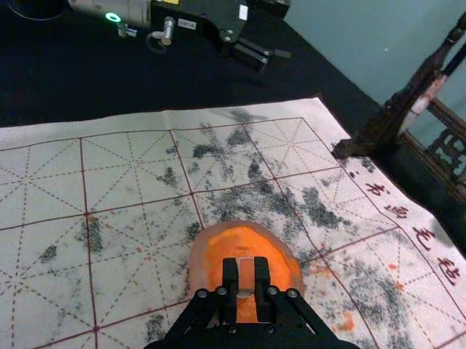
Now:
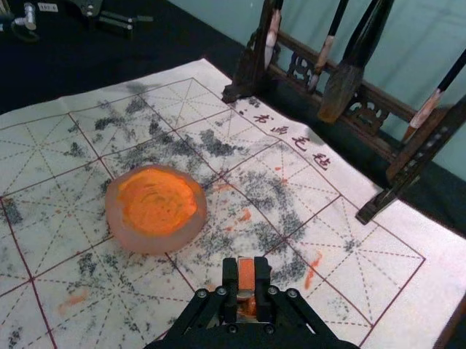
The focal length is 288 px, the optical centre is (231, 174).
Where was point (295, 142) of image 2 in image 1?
[417, 235]
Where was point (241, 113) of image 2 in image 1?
[351, 175]
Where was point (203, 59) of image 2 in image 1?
[316, 98]
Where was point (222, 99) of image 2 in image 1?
[332, 153]
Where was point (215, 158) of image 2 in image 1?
[316, 228]
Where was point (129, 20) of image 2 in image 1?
[266, 53]
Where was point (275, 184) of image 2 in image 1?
[387, 288]
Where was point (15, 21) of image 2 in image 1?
[153, 33]
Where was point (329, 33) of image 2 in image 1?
out of view
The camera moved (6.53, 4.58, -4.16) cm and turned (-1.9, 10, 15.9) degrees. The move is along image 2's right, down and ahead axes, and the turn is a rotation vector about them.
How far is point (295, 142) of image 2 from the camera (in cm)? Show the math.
Match in image 1: (417, 235)
Lens distortion: small
Corrected for the turn = (417, 235) rotated by (1.9, -10, -15.9) degrees = (359, 178)
Shift in x = 359 - 295 = 64 px
Pixels from centre = 359 - 231 = 128 px
Depth = (focal length * move right - pixels from centre * move ahead) / shift = (288 * 6.53 - 128 * (-4.16)) / 64 = (1880.64 - (-532.48)) / 64 = 2413.12 / 64 = 37.7 cm
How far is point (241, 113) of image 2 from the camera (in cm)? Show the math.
Match in image 1: (351, 175)
Lens distortion: small
Corrected for the turn = (351, 175) rotated by (1.9, -10, -15.9) degrees = (291, 141)
Shift in x = 291 - 241 = 50 px
Pixels from centre = 291 - 231 = 60 px
Depth = (focal length * move right - pixels from centre * move ahead) / shift = (288 * 6.53 - 60 * (-4.16)) / 50 = (1880.64 - (-249.6)) / 50 = 2130.24 / 50 = 42.6 cm
